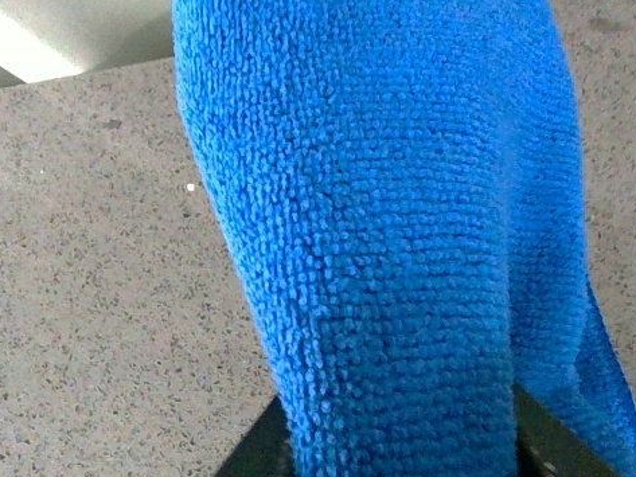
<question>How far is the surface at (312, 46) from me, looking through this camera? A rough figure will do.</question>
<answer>88 mm.</answer>
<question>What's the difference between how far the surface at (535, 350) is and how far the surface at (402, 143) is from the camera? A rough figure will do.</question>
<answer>31 mm.</answer>
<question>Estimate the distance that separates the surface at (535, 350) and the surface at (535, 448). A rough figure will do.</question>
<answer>47 mm.</answer>
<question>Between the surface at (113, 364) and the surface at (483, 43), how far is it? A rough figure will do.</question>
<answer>247 mm.</answer>
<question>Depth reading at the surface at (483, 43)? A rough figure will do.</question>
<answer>110 mm.</answer>
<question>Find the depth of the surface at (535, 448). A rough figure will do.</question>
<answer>70 mm.</answer>
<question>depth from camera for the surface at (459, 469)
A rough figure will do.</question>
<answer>66 mm.</answer>
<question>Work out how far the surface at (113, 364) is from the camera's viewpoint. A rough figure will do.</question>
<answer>283 mm.</answer>
